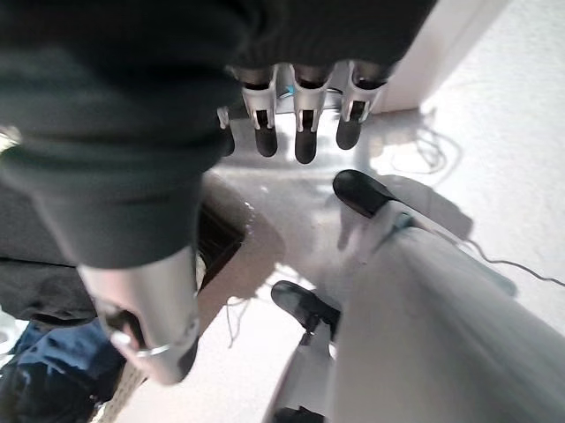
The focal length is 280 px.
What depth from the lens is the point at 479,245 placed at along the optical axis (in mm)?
581

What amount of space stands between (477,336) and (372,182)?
47.3cm

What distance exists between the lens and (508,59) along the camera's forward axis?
1.719ft

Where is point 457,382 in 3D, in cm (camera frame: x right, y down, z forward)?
(8.9, 7.4, 13.1)

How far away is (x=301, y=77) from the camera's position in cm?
13.3

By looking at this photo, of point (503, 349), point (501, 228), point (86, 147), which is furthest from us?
point (501, 228)

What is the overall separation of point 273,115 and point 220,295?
2.004 ft

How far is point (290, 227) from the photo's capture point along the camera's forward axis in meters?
0.65

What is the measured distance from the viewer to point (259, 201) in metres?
0.65

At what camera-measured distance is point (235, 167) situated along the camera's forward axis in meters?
0.66

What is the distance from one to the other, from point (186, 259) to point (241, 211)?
59.7 cm

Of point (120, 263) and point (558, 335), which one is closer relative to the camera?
point (120, 263)

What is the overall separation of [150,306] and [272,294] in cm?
60.7

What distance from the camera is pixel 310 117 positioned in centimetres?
16.3

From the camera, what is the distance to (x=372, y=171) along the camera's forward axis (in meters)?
0.60

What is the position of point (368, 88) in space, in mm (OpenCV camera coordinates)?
(47, -65, 132)

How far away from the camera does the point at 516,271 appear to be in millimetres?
570

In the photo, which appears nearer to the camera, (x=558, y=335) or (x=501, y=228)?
(x=558, y=335)

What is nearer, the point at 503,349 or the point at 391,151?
the point at 503,349

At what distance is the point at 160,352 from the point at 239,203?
1.954 ft

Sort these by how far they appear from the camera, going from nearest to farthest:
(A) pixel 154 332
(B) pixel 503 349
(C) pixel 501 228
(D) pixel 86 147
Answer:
(D) pixel 86 147
(A) pixel 154 332
(B) pixel 503 349
(C) pixel 501 228

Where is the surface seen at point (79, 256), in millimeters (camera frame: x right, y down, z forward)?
(-42, 7, 62)

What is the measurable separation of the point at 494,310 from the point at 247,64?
7.33 inches
